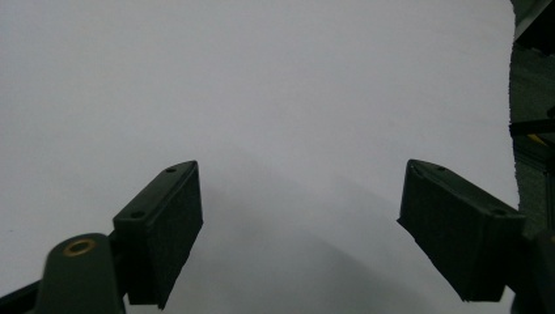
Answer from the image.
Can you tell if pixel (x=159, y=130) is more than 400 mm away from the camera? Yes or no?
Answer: No.
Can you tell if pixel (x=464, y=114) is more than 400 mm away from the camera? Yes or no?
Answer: No.
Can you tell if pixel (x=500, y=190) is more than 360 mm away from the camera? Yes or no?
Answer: No.
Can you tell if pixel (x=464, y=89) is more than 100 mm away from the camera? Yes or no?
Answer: Yes.
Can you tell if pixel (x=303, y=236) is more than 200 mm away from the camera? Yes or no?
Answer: No.
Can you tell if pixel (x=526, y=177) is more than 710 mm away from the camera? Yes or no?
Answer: Yes.
